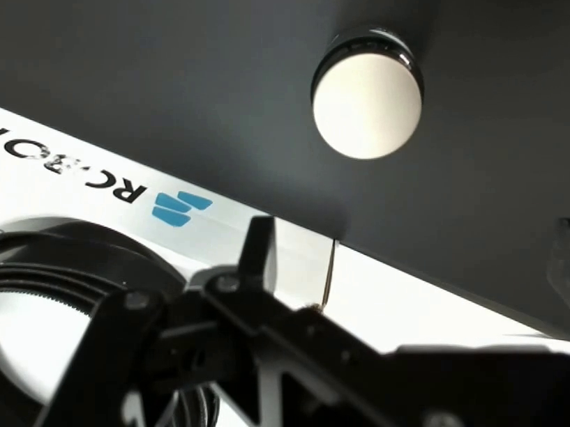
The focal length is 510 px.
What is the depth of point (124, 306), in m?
0.104
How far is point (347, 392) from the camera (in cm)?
7.7
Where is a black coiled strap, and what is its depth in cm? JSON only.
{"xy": [54, 288], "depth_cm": 28.3}
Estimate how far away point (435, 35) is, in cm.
35.2
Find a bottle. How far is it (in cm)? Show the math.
Location: (368, 106)
Opposite edges: (310, 93), (423, 93)
Span in the image = 423 - 310 = 113 px
Real span ≈ 5.6 cm
Depth = focal length * real span / span in the image = 510 * 5.6 / 113 = 25.3 cm
